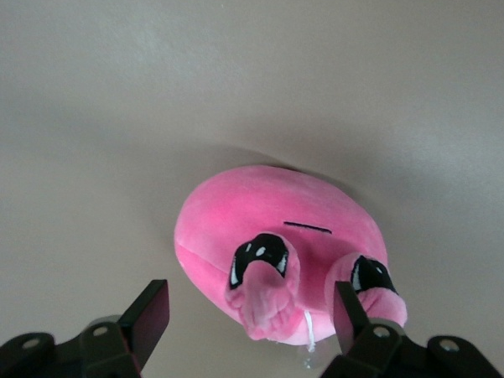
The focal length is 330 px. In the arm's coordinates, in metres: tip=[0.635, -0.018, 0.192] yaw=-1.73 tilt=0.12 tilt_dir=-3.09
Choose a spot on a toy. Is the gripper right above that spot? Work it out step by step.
Toy: at (269, 235)
Where the gripper would land: (251, 291)
Gap right in the image ≈ 0.011 m
Gap up in the image ≈ 0.019 m
Image right, in the arm's axes = (cos(yaw), sin(yaw)) = (cos(-1.73), sin(-1.73)) = (-0.159, -0.987)
Image up, in the arm's axes = (-sin(yaw), cos(yaw)) = (0.987, -0.159)
Move = gap right * image right + gap up * image up = 0.011 * (-0.159, -0.987) + 0.019 * (0.987, -0.159) = (0.017, -0.014) m
New position = tip + move = (0.635, -0.018) + (0.017, -0.014) = (0.652, -0.032) m
Length of the move = sqrt(0.017^2 + (-0.014)^2) = 0.022 m
Lined up (within 0.02 m)? 0.022 >= 0.02, so no
